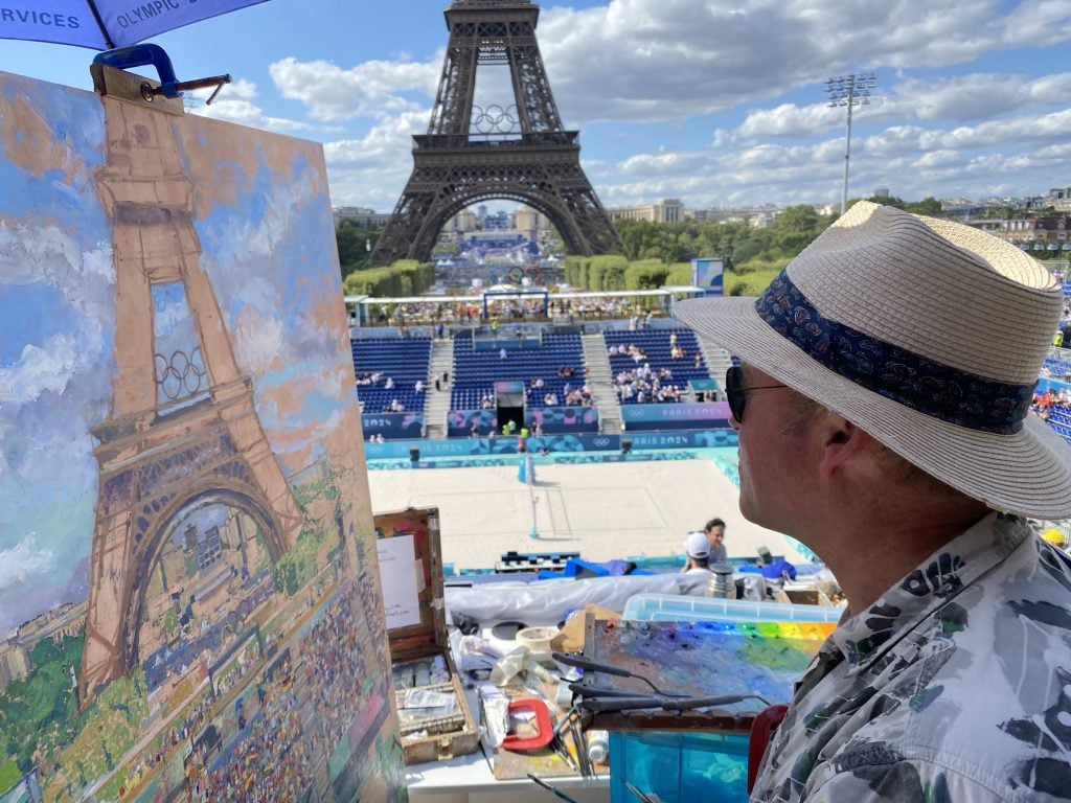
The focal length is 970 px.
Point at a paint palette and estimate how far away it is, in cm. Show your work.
Position in the image: (703, 665)
Edge pixels: (585, 673), (816, 652)
Apparent size = sqrt((816 - 585)^2 + (673 - 652)^2) = 232 px
True size ≈ 31.7 cm
Distance from the camera = focal length * true size / apparent size = 970 * 31.7 / 232 = 132.5 cm
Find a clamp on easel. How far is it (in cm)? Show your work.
Position in the image: (162, 70)
Edge pixels: (97, 53), (219, 92)
Apparent size = sqrt((219 - 97)^2 + (92 - 53)^2) = 128 px
True size ≈ 12.3 cm
Distance from the camera = focal length * true size / apparent size = 970 * 12.3 / 128 = 93.2 cm
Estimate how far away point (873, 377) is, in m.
0.821
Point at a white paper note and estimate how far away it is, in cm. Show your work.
Position in the image: (399, 580)
Edge pixels: (394, 536), (404, 626)
Apparent size = sqrt((404 - 394)^2 + (626 - 536)^2) = 91 px
True size ≈ 17.4 cm
Distance from the camera = focal length * true size / apparent size = 970 * 17.4 / 91 = 185.5 cm
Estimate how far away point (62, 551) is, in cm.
85.0
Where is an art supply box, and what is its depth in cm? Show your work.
Position in the image: (422, 638)
Edge pixels: (401, 511), (439, 758)
Apparent size = sqrt((439 - 401)^2 + (758 - 511)^2) = 250 px
True size ≈ 47.6 cm
Distance from the camera = focal length * true size / apparent size = 970 * 47.6 / 250 = 184.7 cm
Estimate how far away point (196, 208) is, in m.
1.013
